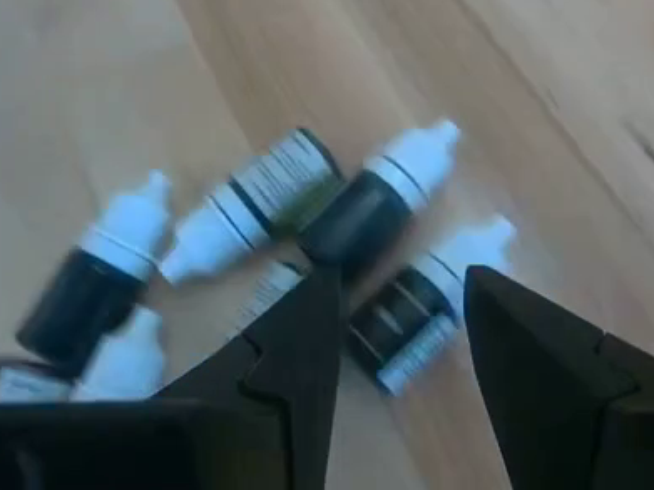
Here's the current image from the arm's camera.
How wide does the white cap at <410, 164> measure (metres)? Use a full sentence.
The width of the white cap at <410, 164> is 0.015 m.

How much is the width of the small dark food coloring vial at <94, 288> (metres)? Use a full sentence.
To fit around the small dark food coloring vial at <94, 288>, the fingers should spread 0.018 m.

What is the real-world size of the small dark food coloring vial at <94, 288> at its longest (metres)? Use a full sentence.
Measured end to end, the small dark food coloring vial at <94, 288> is approximately 0.048 m.

